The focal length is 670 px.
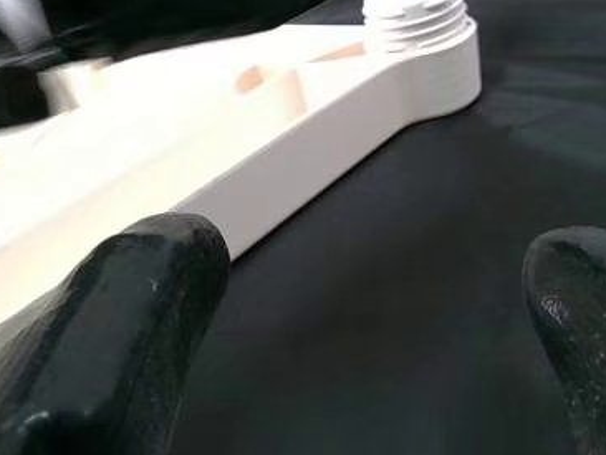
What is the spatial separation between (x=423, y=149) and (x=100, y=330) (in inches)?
9.59

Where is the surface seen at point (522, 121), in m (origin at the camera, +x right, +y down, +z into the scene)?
(0.096, -0.046, 0.288)

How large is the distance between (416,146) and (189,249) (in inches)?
8.96

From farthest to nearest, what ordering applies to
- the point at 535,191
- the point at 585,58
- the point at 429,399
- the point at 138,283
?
1. the point at 585,58
2. the point at 535,191
3. the point at 429,399
4. the point at 138,283

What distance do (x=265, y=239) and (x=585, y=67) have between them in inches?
7.10

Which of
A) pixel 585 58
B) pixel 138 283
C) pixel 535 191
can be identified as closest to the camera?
pixel 138 283

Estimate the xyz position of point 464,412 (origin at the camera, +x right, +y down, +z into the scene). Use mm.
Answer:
(39, 45, 165)

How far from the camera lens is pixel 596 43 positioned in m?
0.338

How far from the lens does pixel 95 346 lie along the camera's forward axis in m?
0.064

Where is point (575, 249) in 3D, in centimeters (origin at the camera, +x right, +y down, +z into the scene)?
(3.6, 0.3, 8.7)

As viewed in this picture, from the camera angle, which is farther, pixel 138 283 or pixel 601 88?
pixel 601 88

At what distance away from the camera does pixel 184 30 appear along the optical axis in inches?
4.68

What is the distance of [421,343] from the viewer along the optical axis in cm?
18.7

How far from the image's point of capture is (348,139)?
284mm

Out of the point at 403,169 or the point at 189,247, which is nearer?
the point at 189,247

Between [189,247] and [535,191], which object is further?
[535,191]

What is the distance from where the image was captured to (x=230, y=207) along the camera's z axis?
24.4 cm

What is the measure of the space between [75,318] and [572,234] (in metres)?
0.064

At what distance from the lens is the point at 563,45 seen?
35.1cm

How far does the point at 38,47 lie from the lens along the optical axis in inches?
4.62

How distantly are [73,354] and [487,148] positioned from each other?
0.783ft

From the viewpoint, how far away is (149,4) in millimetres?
113
